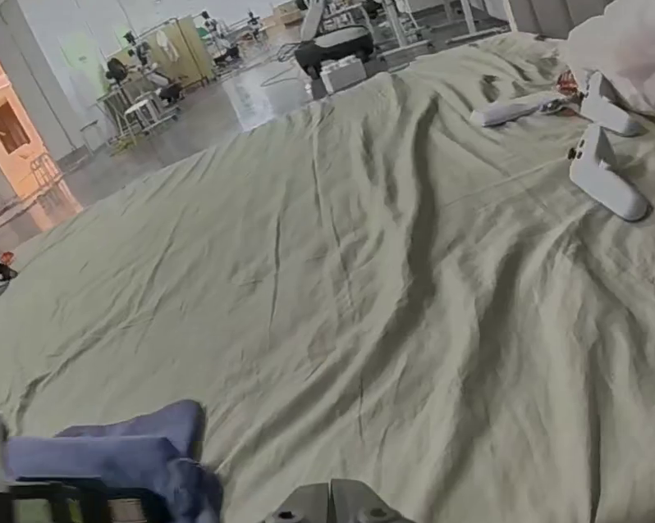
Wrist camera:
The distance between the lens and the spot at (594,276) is 33.2 cm.
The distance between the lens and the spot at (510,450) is 25.0 cm.
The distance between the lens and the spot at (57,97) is 611.7 cm.
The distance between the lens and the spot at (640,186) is 40.0 cm.
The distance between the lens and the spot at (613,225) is 37.4 cm.
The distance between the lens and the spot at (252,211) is 69.4 cm.
